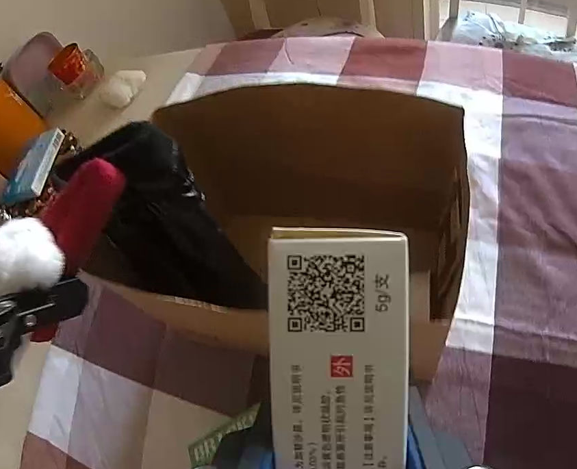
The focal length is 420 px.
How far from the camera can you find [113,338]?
367 mm

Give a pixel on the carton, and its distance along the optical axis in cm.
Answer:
(338, 394), 8.5 cm

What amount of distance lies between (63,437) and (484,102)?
0.576 m

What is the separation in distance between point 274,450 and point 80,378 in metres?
0.350

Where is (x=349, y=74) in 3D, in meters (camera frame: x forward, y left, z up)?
(0.462, -0.066, 0.186)

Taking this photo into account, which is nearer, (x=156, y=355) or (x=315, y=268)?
(x=315, y=268)

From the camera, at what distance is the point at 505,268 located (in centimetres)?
35.8

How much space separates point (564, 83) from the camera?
438mm

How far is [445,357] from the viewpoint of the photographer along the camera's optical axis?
1.079ft

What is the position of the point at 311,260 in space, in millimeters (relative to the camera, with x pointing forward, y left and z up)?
(89, -5, -5)

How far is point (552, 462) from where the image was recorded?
0.276 meters

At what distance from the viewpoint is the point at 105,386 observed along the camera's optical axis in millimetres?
354

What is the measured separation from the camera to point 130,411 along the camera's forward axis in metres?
0.346

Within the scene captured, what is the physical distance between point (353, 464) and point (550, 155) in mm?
450

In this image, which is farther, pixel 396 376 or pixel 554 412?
pixel 554 412

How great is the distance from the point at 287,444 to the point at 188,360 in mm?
294

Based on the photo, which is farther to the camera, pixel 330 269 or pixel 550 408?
pixel 550 408

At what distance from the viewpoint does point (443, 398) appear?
0.315 meters
